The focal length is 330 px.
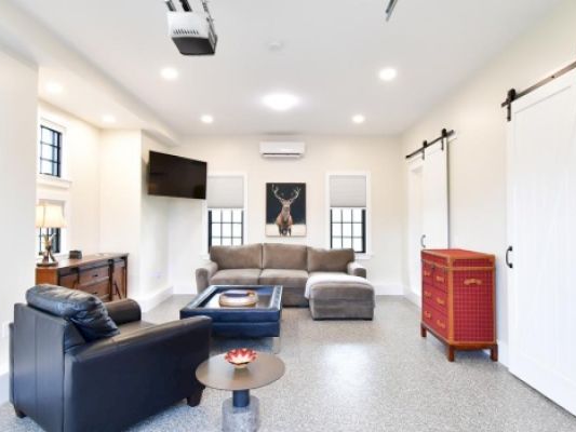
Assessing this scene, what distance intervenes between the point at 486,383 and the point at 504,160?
1.95 metres

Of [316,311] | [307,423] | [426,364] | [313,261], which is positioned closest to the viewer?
[307,423]

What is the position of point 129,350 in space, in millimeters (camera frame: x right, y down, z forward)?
(-932, 790, 1968)

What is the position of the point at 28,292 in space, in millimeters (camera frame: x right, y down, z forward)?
(-1676, 493, 2171)

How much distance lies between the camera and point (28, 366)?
210 centimetres

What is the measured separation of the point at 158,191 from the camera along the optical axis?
513cm

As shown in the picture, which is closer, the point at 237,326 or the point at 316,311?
the point at 237,326

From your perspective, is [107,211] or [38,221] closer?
[38,221]

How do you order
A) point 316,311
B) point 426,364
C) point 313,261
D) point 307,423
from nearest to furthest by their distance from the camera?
point 307,423 → point 426,364 → point 316,311 → point 313,261

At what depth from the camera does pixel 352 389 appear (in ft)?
8.68

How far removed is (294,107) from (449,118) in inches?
79.2

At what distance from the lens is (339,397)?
252 centimetres

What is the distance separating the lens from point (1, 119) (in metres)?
2.53

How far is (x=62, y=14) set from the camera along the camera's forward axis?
260 cm

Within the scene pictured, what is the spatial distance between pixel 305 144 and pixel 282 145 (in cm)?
47

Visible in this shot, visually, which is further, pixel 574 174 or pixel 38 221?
pixel 38 221

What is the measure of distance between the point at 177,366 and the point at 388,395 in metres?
1.58

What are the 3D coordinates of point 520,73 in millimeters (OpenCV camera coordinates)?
(2017, -1233, 2890)

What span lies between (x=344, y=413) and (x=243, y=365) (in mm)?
860

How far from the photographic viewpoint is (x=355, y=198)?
20.1 ft

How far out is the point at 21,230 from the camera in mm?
2691

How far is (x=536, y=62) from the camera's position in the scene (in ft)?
8.86

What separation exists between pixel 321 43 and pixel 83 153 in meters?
3.51
